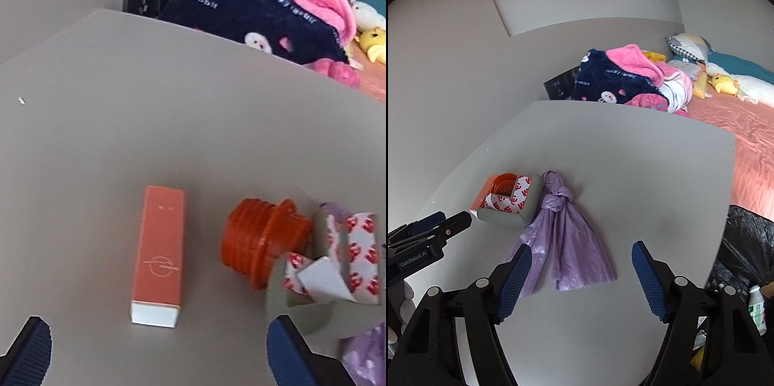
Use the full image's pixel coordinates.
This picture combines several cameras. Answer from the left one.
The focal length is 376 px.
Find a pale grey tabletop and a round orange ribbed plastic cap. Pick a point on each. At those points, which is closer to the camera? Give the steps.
Pale grey tabletop: pixel (38, 191), depth ~ 20.3 cm
Round orange ribbed plastic cap: pixel (251, 240), depth ~ 15.8 cm
Compare the depths: 15.8 < 20.3
Closer: round orange ribbed plastic cap
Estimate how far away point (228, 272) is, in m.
0.184
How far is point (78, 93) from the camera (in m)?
0.266
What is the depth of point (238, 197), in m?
0.216
